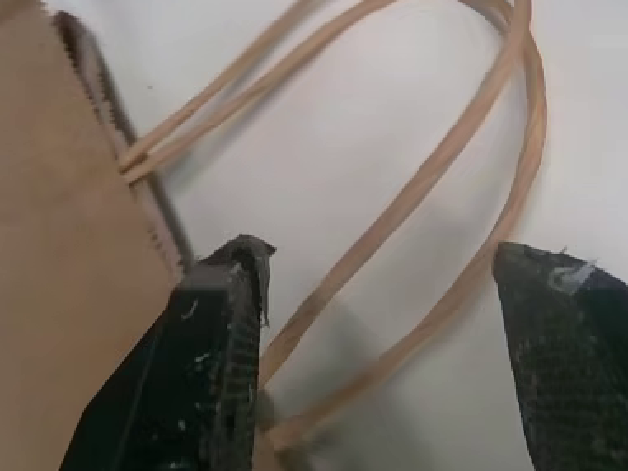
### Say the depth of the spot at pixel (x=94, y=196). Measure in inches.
around 6.0 inches

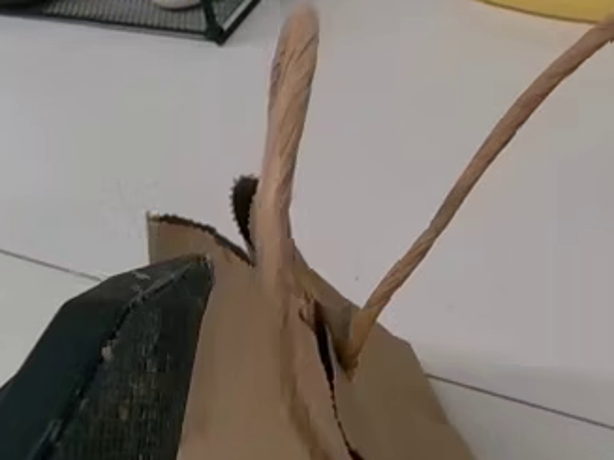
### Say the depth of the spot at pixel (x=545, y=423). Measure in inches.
around 11.1 inches

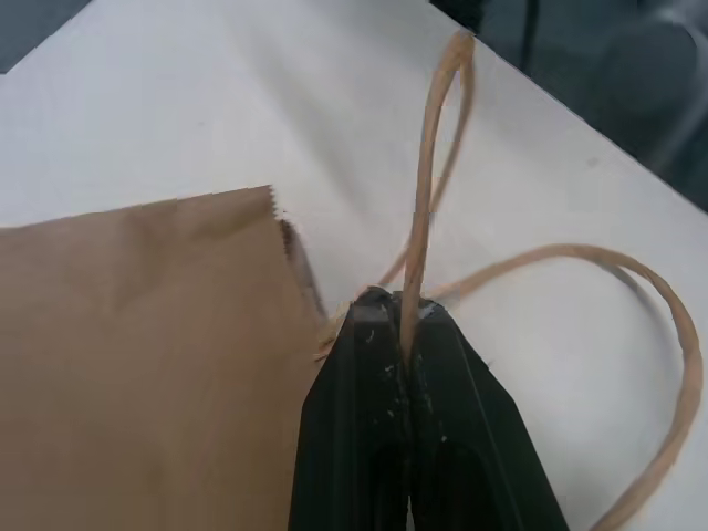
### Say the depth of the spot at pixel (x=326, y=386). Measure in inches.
around 2.6 inches

